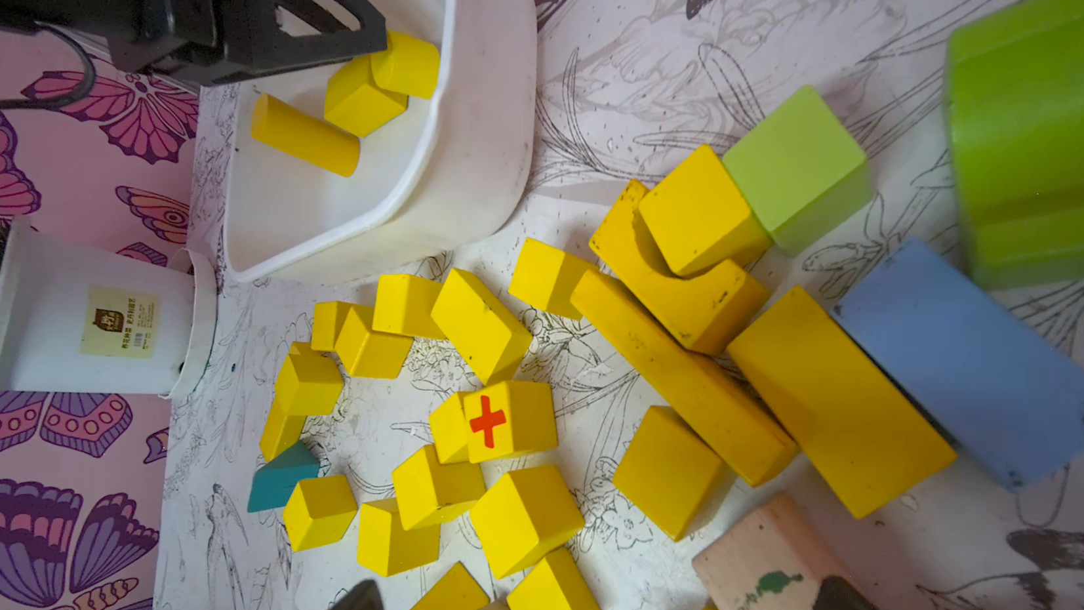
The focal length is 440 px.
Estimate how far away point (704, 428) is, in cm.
13.6
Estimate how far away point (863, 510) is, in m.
0.12
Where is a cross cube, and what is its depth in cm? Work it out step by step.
Pixel: (507, 422)
Endpoints: (468, 424), (553, 414)
Apparent size = √((553 − 468)² + (424 − 414)²) = 86 px
Real size ≈ 3.8 cm
Depth = focal length × real size ÷ apparent size = 440 × 3.8 ÷ 86 = 19.4 cm
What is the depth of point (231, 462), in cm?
43.2
